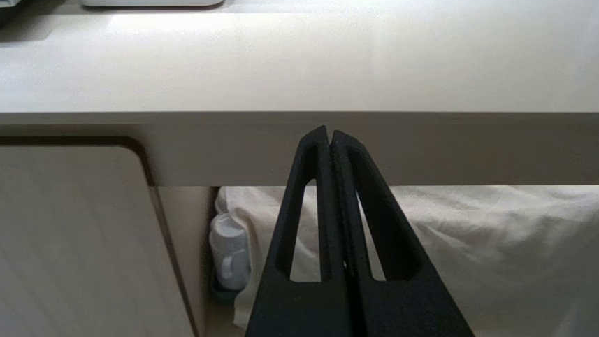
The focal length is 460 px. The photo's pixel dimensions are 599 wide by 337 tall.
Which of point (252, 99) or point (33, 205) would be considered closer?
point (252, 99)

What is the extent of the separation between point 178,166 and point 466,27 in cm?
37.3

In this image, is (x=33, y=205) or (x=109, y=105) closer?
(x=109, y=105)

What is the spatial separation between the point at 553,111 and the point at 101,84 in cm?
43.1

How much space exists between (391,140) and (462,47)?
0.161m

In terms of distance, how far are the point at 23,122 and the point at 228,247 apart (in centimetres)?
37.9

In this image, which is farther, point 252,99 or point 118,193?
point 118,193

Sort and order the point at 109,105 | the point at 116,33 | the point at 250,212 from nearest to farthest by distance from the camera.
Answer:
the point at 109,105, the point at 116,33, the point at 250,212

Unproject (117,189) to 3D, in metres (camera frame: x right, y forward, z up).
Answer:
(-0.189, 0.469, -0.022)

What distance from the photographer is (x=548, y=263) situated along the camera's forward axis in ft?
2.424

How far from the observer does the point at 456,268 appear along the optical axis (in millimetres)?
751

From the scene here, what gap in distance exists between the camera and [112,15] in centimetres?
56.4

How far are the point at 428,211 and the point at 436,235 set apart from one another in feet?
0.131

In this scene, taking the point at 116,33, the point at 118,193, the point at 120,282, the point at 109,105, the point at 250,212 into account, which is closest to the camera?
the point at 109,105

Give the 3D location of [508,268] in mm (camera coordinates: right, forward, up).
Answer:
(337, 745, -161)

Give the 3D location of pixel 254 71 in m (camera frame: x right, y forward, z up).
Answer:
(-0.047, 0.466, 0.099)

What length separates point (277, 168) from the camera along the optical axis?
0.465 metres

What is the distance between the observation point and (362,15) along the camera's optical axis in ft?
1.867

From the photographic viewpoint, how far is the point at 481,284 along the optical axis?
29.81 inches

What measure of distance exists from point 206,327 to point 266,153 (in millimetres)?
441

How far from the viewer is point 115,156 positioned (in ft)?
1.438

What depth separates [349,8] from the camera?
583mm

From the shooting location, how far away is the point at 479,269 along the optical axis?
748 millimetres
